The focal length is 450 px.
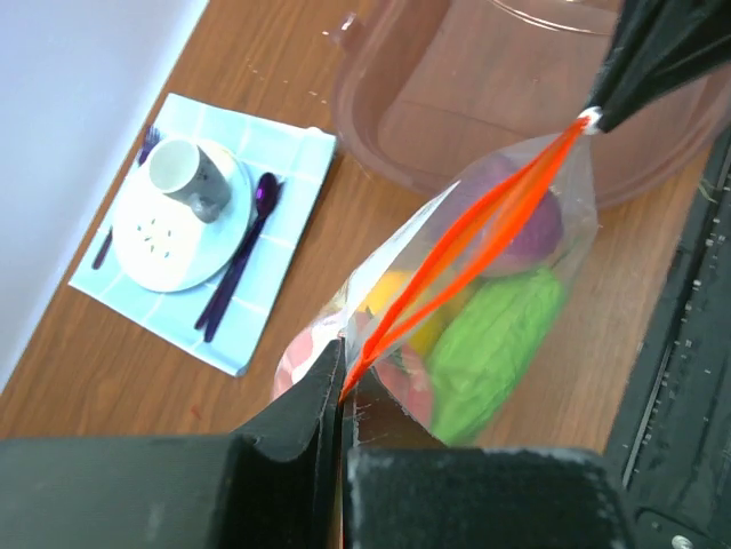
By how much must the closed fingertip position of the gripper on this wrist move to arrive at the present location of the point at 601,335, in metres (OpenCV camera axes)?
(0.229, 0.031, 0.279)

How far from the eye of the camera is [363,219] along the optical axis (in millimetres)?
522

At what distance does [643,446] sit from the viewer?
39.7 cm

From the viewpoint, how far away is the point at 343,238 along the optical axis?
52.4 centimetres

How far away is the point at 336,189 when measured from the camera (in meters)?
0.54

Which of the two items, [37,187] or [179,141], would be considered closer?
[179,141]

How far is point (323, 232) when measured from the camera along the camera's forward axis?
53.2cm

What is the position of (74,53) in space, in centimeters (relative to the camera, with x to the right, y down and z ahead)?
(-37.4, -28.2, 55.2)

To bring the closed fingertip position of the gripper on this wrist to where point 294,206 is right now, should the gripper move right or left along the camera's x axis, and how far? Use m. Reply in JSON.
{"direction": "left", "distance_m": 0.086}

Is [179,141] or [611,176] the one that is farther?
[179,141]

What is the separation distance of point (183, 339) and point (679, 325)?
0.53 meters

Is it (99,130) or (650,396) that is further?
(99,130)

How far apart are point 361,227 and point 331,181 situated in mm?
74

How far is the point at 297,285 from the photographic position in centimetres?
52.4

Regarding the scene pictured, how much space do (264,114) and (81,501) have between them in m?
0.62

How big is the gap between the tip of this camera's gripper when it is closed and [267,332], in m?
0.39

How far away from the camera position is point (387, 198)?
1.707ft

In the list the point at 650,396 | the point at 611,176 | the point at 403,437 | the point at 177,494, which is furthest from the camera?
the point at 611,176

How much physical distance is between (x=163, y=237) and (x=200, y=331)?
0.14 m

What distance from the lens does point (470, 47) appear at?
53.8cm

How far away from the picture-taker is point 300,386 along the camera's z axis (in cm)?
10.3

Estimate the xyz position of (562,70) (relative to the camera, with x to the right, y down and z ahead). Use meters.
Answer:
(0.215, -0.235, 0.500)

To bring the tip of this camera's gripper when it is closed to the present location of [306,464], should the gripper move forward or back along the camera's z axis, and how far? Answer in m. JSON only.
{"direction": "back", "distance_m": 0.097}

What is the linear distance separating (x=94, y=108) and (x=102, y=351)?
0.33 metres

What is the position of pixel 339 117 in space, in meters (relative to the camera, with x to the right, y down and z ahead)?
(-0.034, -0.163, 0.451)

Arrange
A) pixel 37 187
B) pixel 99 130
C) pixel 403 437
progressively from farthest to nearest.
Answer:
pixel 99 130 → pixel 37 187 → pixel 403 437

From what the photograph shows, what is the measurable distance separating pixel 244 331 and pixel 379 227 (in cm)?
20.0
